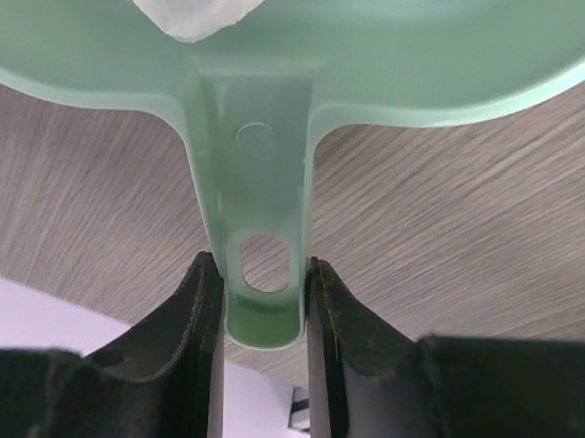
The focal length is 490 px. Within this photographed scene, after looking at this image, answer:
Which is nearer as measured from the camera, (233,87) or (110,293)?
(233,87)

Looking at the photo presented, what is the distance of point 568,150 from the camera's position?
13.3 centimetres

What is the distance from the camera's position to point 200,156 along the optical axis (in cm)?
10.9

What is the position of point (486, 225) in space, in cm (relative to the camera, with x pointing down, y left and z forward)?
(0.2, -6.4, 16.2)

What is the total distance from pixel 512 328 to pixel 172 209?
155mm

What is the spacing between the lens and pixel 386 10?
11.1cm

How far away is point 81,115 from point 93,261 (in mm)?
91

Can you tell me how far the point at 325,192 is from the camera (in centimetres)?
15.8

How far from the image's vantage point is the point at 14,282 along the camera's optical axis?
0.251 metres

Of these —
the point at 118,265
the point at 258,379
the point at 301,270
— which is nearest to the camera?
the point at 301,270

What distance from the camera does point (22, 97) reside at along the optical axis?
141mm

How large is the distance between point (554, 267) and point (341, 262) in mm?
76

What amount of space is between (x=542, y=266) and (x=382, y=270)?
0.187 ft

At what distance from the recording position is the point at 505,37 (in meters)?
0.096

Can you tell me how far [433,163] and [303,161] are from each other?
0.159 ft

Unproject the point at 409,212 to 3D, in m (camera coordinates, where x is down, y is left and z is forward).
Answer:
(-0.002, -0.038, 0.161)

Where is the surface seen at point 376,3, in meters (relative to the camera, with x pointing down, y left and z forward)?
(-0.050, -0.019, 0.111)

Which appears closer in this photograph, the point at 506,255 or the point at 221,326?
the point at 221,326

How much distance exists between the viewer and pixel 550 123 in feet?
0.413

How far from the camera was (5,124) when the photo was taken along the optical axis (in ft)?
0.494

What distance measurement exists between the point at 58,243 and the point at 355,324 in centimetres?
16.1

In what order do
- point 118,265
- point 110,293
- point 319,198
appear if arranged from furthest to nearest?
point 110,293, point 118,265, point 319,198

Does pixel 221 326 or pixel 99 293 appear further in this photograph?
pixel 99 293
